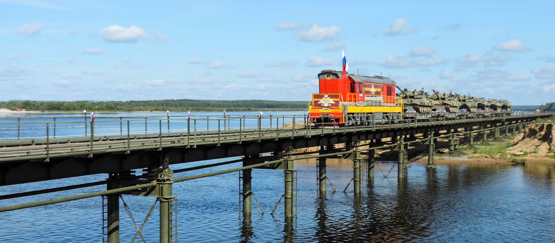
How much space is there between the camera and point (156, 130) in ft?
79.2

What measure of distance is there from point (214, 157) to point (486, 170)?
147 feet

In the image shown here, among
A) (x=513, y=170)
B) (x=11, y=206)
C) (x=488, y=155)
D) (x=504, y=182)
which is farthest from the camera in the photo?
(x=488, y=155)

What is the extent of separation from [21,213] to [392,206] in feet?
96.1

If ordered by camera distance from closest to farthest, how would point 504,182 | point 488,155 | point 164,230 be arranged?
point 164,230
point 504,182
point 488,155

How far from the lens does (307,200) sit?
39000 millimetres

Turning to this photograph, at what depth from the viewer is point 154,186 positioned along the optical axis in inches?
819

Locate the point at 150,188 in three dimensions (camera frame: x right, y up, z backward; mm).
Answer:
(-5848, -3062, -21188)

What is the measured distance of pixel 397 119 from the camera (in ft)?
156

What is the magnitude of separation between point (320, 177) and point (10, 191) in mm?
28599

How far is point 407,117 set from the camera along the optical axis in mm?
58031

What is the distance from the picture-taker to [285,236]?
28.7 m

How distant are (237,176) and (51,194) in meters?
20.4

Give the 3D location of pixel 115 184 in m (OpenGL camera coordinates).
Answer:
(-7.40, -2.89, -21.11)

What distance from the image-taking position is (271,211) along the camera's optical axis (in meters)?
34.8

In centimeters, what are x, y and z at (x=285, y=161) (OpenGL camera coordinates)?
(54, -264, -3059)

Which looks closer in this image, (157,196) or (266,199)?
(157,196)

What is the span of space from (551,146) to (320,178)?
45421 millimetres

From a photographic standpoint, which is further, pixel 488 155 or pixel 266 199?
pixel 488 155

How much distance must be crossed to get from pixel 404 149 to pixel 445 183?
20.4ft

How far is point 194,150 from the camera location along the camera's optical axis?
23.5 m

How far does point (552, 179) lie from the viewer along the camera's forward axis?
50.9m
